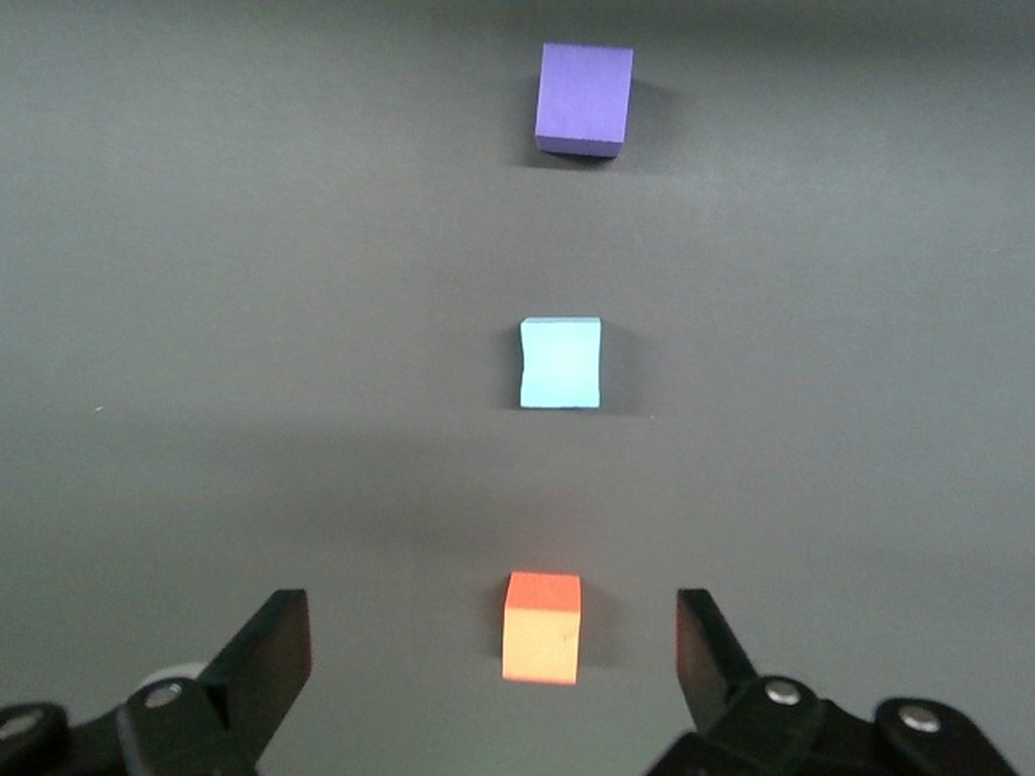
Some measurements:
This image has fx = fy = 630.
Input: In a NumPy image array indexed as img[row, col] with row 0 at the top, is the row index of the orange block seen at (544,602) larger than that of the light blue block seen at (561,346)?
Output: Yes
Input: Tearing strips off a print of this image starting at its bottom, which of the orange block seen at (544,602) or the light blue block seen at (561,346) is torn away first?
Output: The orange block
